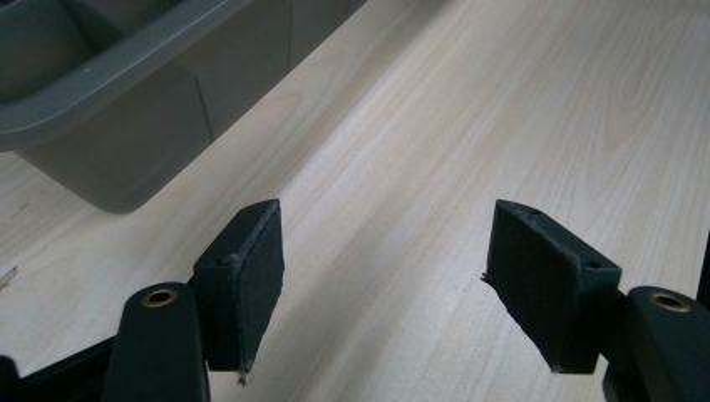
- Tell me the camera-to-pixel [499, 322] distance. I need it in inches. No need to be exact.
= 7
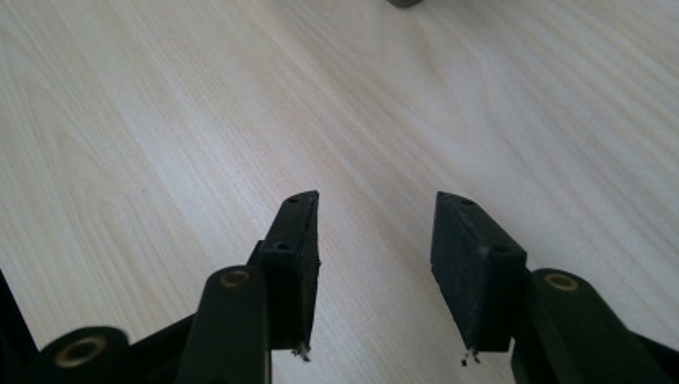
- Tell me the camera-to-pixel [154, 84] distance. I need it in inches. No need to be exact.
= 8
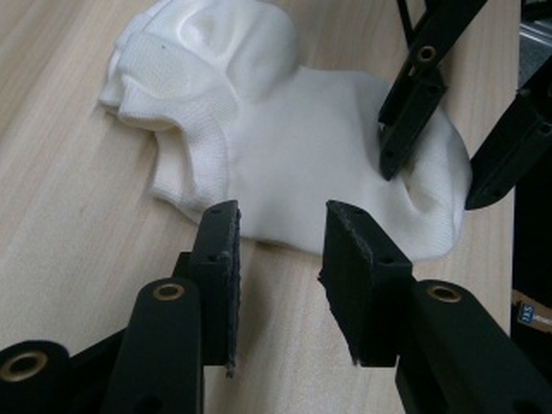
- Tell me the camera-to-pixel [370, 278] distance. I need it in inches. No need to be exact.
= 3
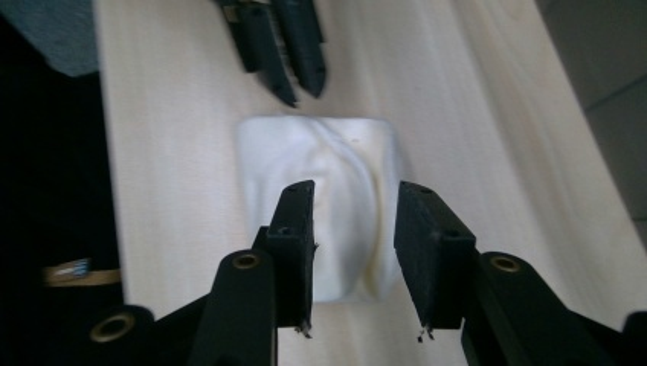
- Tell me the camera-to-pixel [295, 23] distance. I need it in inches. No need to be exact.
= 5
